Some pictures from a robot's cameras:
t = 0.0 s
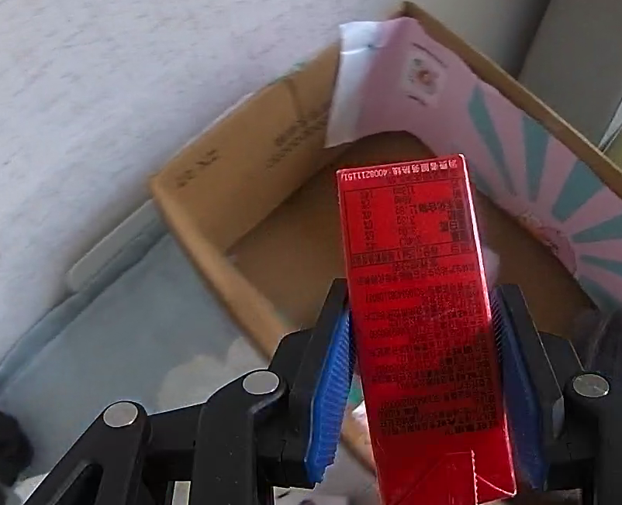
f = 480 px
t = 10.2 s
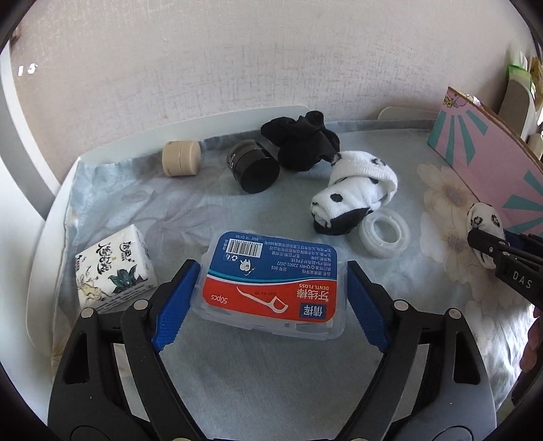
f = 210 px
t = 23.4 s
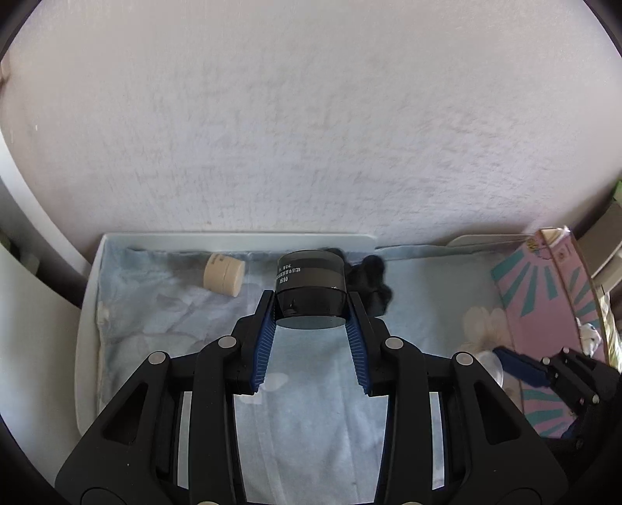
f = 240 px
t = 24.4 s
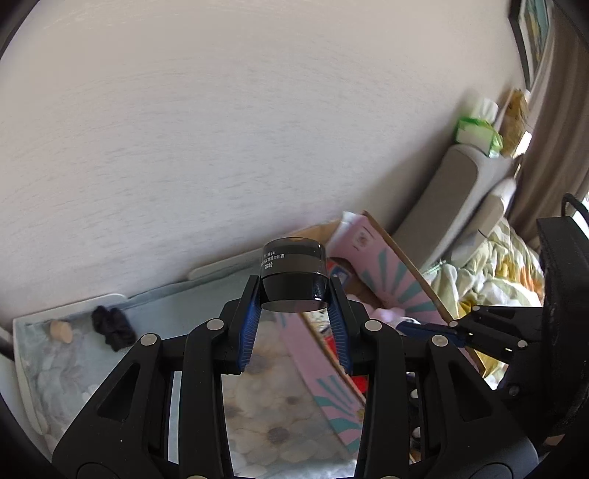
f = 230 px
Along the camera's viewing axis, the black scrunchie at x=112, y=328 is 19.3 centimeters out.
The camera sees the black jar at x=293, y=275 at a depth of 10.7 centimeters.
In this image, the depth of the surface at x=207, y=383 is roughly 5.1 centimeters.
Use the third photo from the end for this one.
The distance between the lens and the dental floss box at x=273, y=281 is 9.5 centimeters.
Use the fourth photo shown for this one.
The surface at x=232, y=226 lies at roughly 25.5 centimeters from the camera.
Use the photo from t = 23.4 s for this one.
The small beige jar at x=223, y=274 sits 19.4 centimeters from the camera.
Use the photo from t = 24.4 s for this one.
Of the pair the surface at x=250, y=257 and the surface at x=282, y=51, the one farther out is the surface at x=250, y=257.
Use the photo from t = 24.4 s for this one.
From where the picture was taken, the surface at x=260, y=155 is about 20.7 centimeters away.
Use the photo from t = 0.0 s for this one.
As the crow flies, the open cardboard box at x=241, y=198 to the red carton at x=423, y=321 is 18.9 centimeters.
